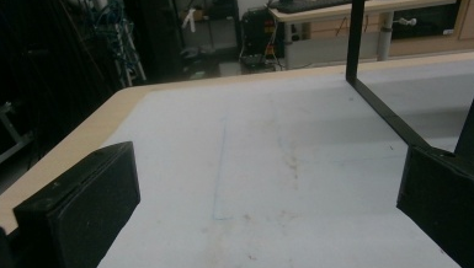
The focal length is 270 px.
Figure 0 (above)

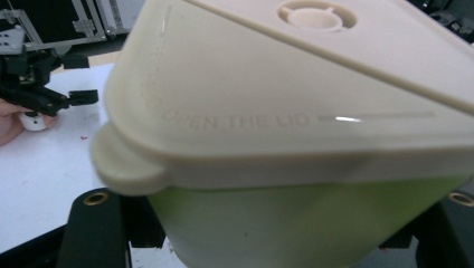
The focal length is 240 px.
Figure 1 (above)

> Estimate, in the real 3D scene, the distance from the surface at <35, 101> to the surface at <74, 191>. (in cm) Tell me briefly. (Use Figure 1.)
approx 14.0 centimetres
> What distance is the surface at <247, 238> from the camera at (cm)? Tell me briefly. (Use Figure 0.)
The depth is 16.6 centimetres.
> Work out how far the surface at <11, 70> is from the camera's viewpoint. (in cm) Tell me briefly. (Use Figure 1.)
The surface at <11, 70> sits about 33.6 centimetres away.
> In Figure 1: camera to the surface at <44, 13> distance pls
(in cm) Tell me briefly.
Roughly 147.7 centimetres.
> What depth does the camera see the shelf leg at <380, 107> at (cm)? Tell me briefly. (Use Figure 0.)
It's 28.4 centimetres away.
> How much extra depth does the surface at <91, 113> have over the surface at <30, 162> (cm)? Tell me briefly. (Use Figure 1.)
Roughly 8.1 centimetres.
